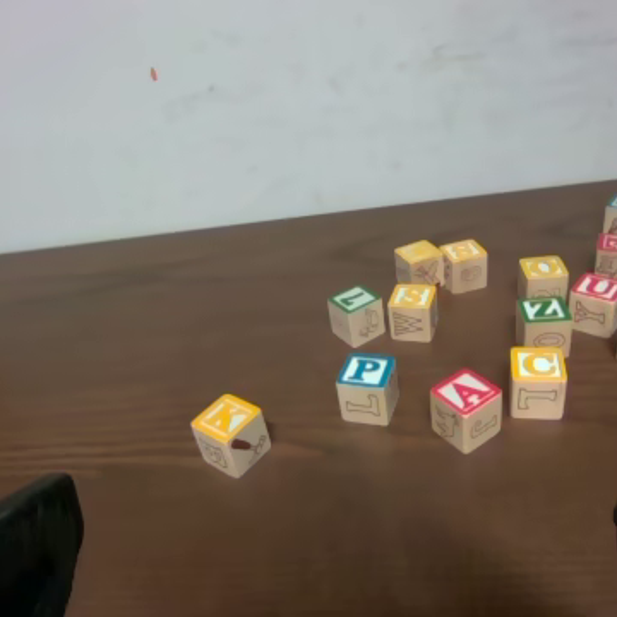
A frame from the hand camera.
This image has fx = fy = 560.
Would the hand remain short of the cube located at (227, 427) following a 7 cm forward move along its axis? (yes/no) yes
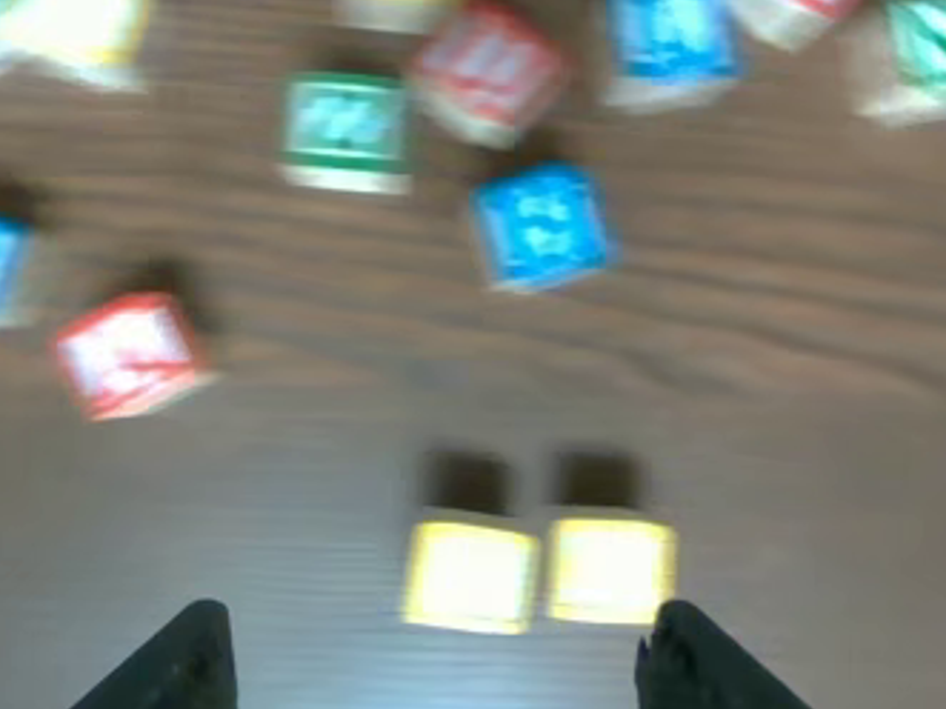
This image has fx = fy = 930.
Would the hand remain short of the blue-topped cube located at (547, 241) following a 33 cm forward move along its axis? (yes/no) no
